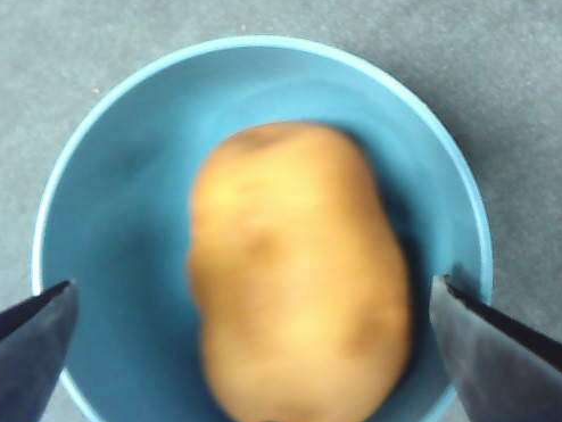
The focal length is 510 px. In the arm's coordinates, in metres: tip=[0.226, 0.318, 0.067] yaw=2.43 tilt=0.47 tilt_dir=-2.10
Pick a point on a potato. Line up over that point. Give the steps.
Potato: at (298, 274)
Where the gripper would land: (263, 292)
Gap right in the picture ≈ 0.009 m
Gap up in the picture ≈ 0.005 m
Picture right, in the arm's axes = (cos(yaw), sin(yaw)) = (cos(2.43), sin(2.43)) = (-0.757, 0.653)
Picture up, in the arm's axes = (-sin(yaw), cos(yaw)) = (-0.653, -0.757)
Move = gap right · picture right + gap up · picture up = 0.009 · (-0.757, 0.653) + 0.005 · (-0.653, -0.757) = (-0.010, 0.002) m
Goal = tip + move = (0.226, 0.318) + (-0.010, 0.002) = (0.216, 0.320) m
Length of the move = √((-0.010)² + 0.002²) = 0.010 m
Lined up before the move (within 0.02 m)? 0.010 < 0.02, so yes
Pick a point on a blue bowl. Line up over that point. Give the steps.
Blue bowl: at (112, 230)
Where the gripper would land: (263, 292)
Gap right in the picture ≈ -0.052 m
Gap up in the picture ≈ 0.016 m
Picture right, in the arm's axes = (cos(yaw), sin(yaw)) = (cos(2.43), sin(2.43)) = (-0.757, 0.653)
Picture up, in the arm's axes = (-sin(yaw), cos(yaw)) = (-0.653, -0.757)
Move = gap right · picture right + gap up · picture up = -0.052 · (-0.757, 0.653) + 0.016 · (-0.653, -0.757) = (0.029, -0.046) m
Goal = tip + move = (0.226, 0.318) + (0.029, -0.046) = (0.255, 0.272) m
Length of the move = √(0.029² + (-0.046)²) = 0.054 m
Lined up before the move (within 0.02 m)? 0.054 ≥ 0.02, so no
